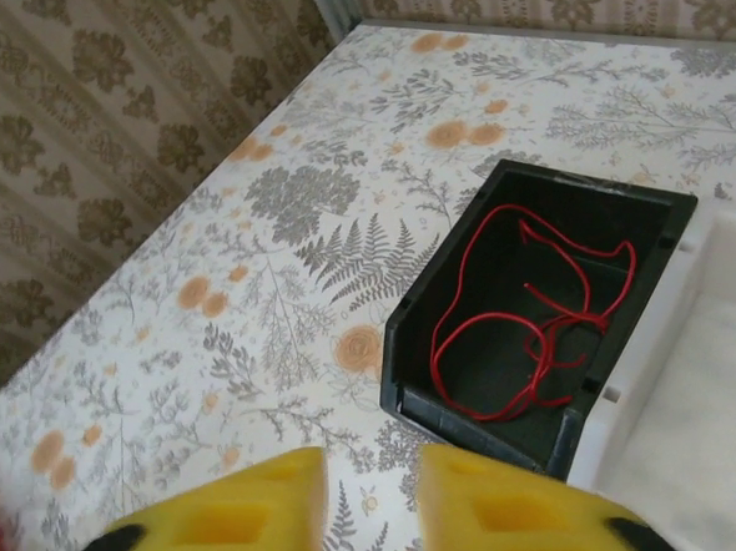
In this image, the depth of the point at (253,45) is roughly 0.683 metres.
In this image, the depth of the point at (457,402) is roughly 0.324 metres.
In this image, the depth of the point at (62,359) is roughly 0.532 metres.
In this image, the depth of the point at (84,251) is roughly 0.631 metres.
In this image, the depth of the point at (237,515) is roughly 0.071 metres.
In this image, the depth of the point at (692,303) is roughly 0.291 metres.
The point at (539,338) lies at roughly 0.295 metres from the camera.
A string stretched from the point at (457,402) to the point at (692,303) would measure 0.156 metres.
